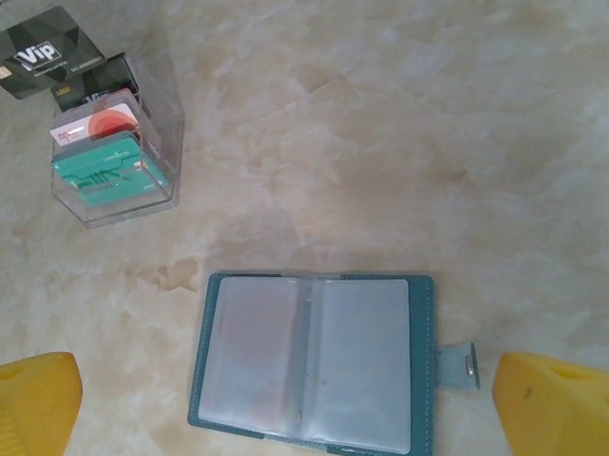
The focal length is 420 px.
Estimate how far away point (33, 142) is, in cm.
49.8
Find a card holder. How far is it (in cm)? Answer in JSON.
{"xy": [314, 361], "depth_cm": 25.5}
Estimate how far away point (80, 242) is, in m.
0.398
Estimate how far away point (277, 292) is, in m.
0.281
